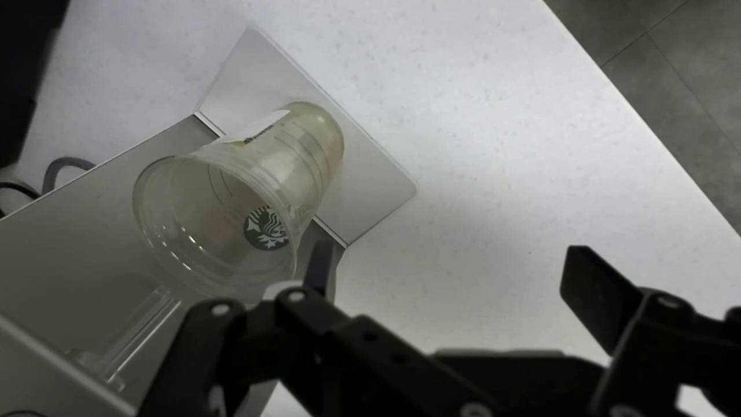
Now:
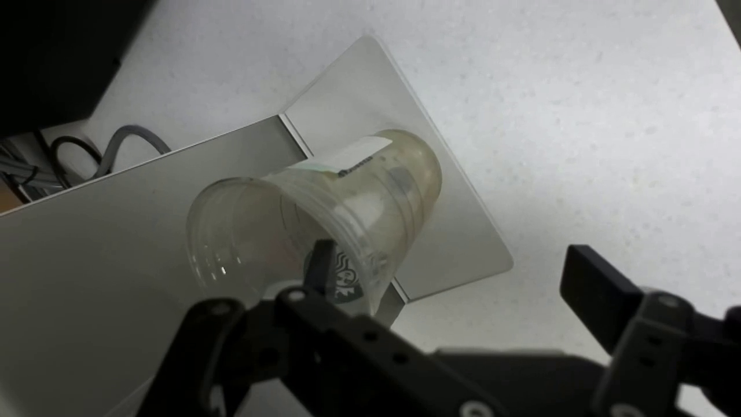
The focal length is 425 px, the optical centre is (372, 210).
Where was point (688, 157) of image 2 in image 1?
[517, 71]
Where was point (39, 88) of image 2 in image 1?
out of view
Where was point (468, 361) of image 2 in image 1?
on the gripper
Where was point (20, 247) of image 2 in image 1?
[1, 254]
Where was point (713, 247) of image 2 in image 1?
[555, 136]
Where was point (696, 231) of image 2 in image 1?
[540, 127]
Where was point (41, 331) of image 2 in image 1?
[38, 311]
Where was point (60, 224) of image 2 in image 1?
[29, 232]
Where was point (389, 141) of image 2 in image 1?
[287, 111]
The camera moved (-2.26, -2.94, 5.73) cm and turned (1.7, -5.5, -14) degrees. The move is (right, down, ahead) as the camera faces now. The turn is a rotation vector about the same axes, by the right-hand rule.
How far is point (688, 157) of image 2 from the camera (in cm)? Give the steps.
Match in image 1: (517, 71)
Lens distortion: small
Corrected for the turn = (517, 71) rotated by (-1.7, 5.5, 14) degrees = (592, 125)
Parallax in x = 592 - 688 = -96 px
Pixels from centre = 592 - 372 = 220 px
Depth = (focal length * move right - pixels from centre * move ahead) / parallax = (425 * (-2.26) - 220 * 5.73) / (-96) = (-960.5 - 1260.6) / (-96) = -2221.1 / (-96) = 23.1 cm
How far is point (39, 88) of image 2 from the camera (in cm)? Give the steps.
Match in image 1: out of view, so can't triangulate
Depth by eye: about 35.4 cm
